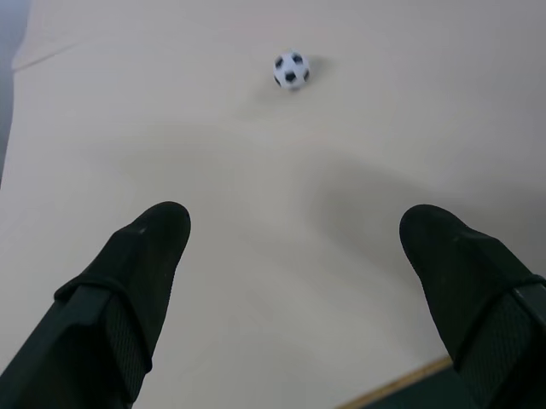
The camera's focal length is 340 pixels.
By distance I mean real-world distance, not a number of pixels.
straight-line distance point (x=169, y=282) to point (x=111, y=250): 23 mm
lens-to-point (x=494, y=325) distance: 64 mm
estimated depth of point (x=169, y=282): 89 mm
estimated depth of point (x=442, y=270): 81 mm
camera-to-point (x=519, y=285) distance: 62 mm
